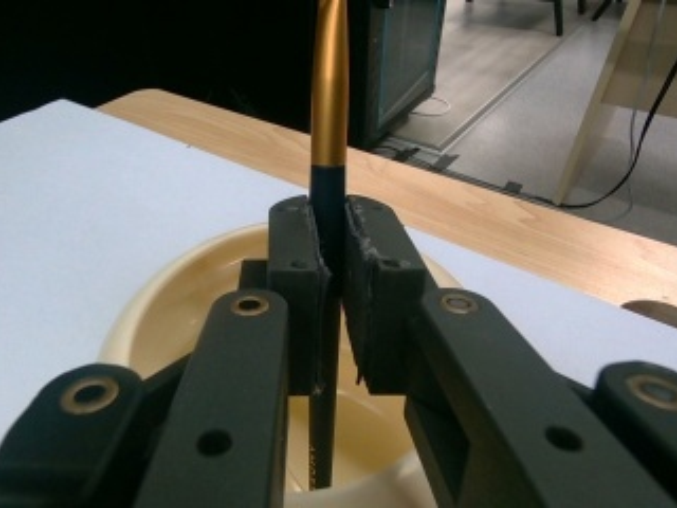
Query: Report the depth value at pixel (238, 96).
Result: 1.49 m.
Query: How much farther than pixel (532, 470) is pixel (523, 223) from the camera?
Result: 0.28 m.
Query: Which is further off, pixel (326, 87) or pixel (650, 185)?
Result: Pixel (650, 185).
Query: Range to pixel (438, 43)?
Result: 2.01 m.
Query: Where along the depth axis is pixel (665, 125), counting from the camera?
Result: 1.91 m.
